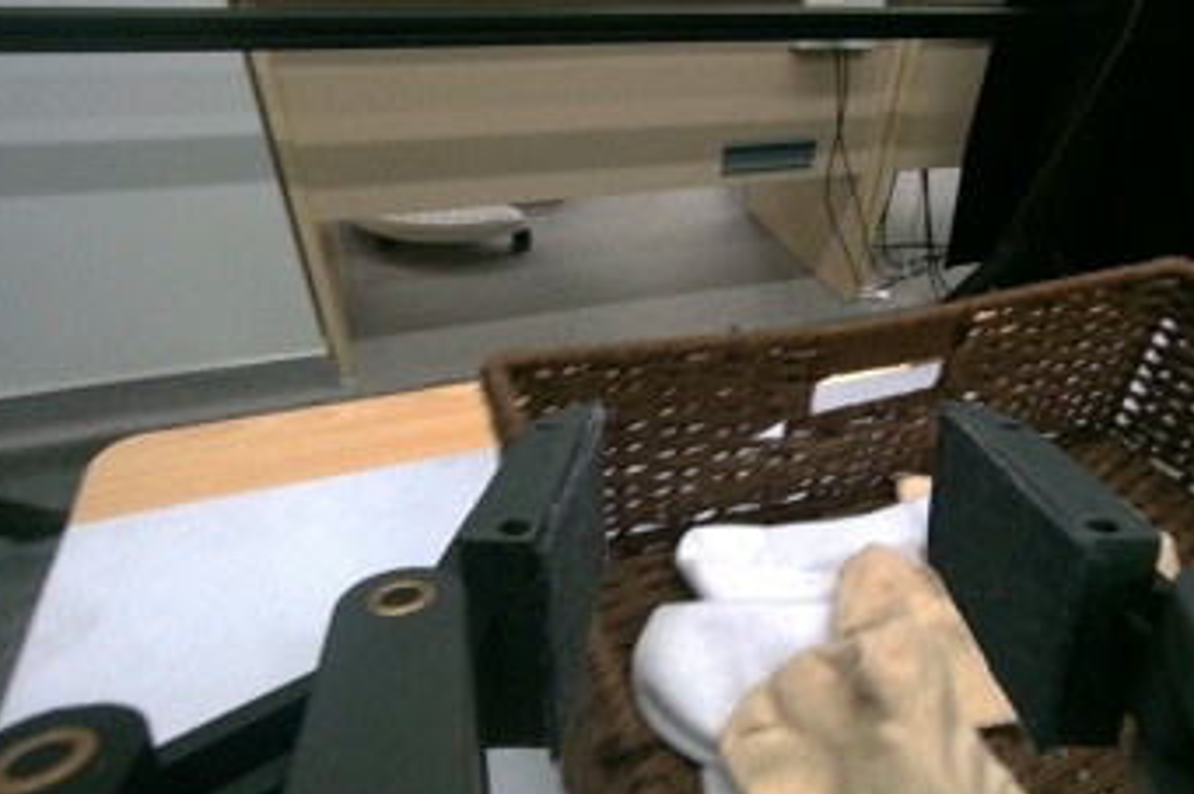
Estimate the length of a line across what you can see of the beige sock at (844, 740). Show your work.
Real size ≈ 8.8 cm
Edges: (743, 785), (961, 690)
Size in pixels = √((961 − 743)² + (785 − 690)²) = 238 px
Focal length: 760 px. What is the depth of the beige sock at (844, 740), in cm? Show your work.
Depth = focal length × real size ÷ size in pixels = 760 × 8.8 ÷ 238 = 28.1 cm
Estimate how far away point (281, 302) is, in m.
1.417
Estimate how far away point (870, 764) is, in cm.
26.6
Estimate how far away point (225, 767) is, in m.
0.062
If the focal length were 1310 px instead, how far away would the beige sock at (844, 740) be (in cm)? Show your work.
Depth = focal length × real size ÷ size in pixels = 1310 × 8.8 ÷ 238 = 48.4 cm
